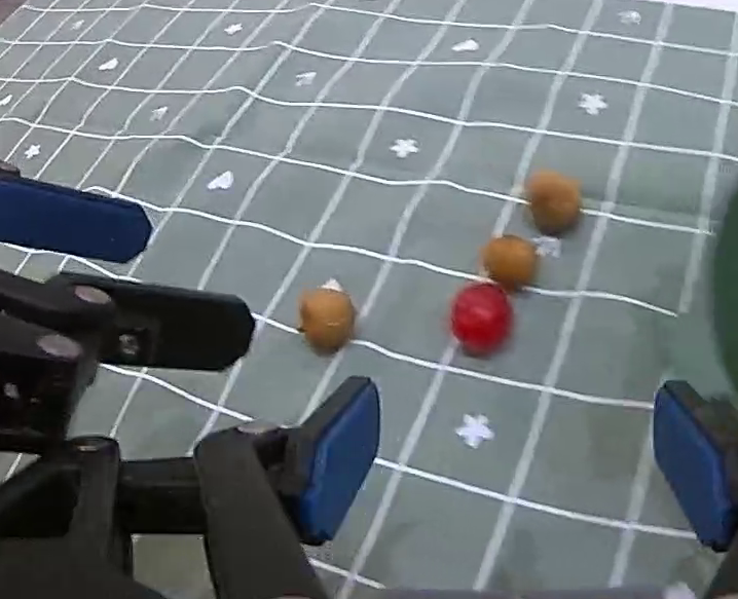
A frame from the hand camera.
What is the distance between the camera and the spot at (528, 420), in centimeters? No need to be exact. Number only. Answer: 31
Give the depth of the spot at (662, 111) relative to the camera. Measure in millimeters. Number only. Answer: 387
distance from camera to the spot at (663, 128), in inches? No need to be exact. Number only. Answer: 15
